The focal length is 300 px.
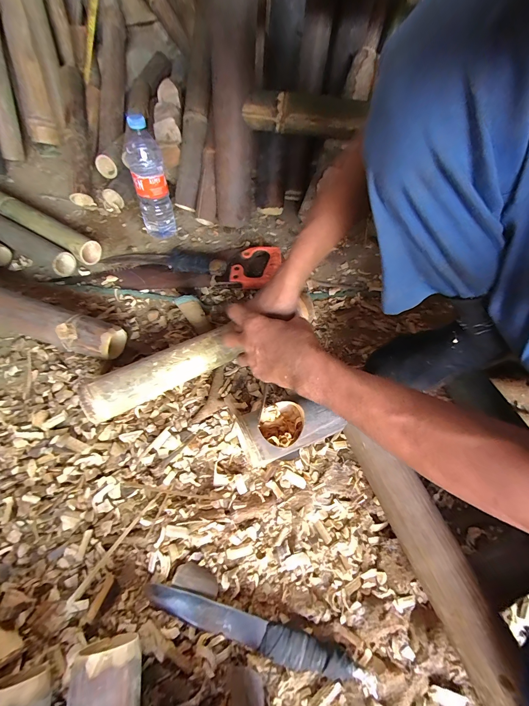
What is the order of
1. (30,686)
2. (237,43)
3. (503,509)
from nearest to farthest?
1. (503,509)
2. (30,686)
3. (237,43)

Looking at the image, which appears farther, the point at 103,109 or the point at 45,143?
the point at 45,143

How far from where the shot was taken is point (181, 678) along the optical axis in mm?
342

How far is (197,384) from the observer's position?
1.732ft

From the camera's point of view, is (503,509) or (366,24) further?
(366,24)

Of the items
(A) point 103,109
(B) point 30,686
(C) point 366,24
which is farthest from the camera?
(A) point 103,109

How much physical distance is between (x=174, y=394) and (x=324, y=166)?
603 millimetres

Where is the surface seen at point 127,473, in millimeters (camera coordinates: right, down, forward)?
(-205, 181, 447)

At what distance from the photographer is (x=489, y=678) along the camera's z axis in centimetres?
30.6

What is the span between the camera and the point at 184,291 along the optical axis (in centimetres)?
63.9

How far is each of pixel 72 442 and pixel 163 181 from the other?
0.529 metres

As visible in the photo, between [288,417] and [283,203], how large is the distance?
549 mm

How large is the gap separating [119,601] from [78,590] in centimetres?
5.2

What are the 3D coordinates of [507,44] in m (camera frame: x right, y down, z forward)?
(0.117, -0.148, 0.143)

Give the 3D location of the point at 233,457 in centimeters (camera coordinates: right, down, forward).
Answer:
(-4.9, 16.6, 47.4)

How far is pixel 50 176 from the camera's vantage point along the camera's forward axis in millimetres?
830

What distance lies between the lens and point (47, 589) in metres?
0.374

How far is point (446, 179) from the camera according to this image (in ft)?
0.647

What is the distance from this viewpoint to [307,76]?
0.646 m

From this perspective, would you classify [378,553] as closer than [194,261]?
Yes

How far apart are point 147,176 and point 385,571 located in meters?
0.793

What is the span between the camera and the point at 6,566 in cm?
38.2

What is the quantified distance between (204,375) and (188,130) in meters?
0.589
